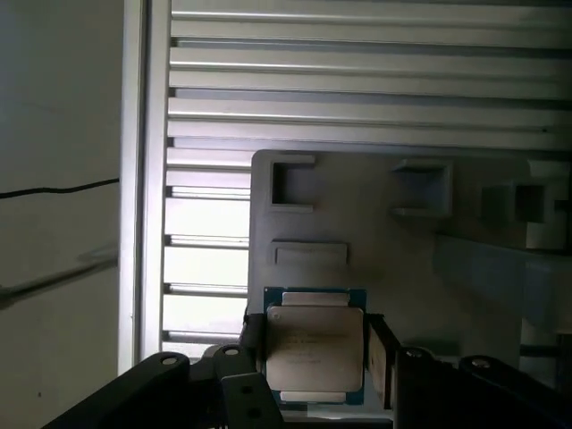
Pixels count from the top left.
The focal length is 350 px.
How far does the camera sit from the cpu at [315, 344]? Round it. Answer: Its depth is about 15 cm.
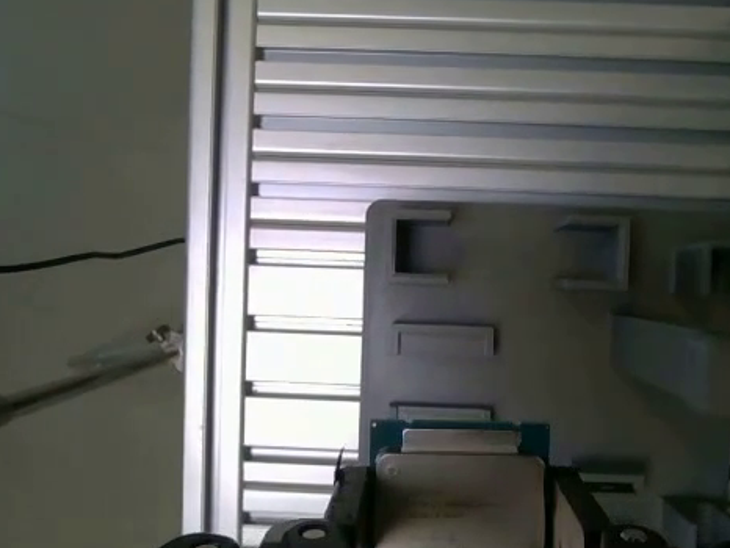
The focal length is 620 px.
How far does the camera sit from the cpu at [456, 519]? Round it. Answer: Its depth is about 15 cm.
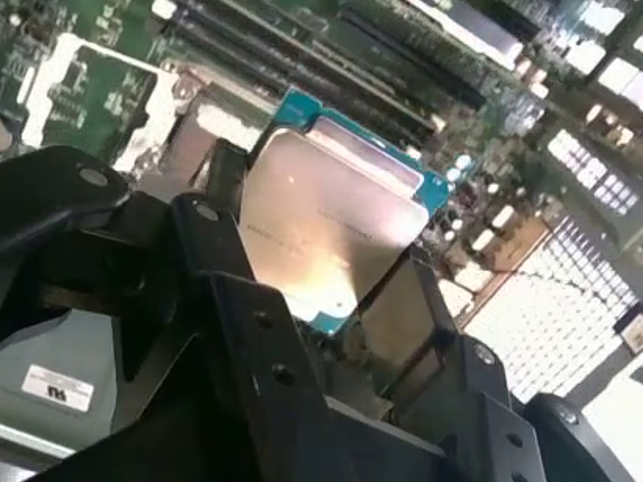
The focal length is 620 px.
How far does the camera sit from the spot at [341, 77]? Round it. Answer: Its depth is about 32 cm.
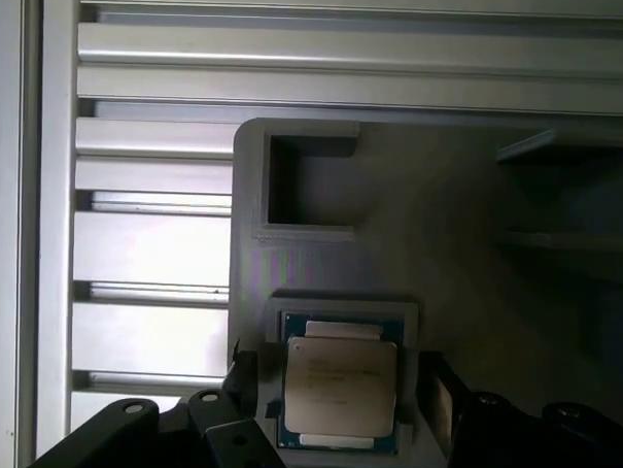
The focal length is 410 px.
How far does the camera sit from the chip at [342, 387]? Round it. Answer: Its depth is about 15 cm.
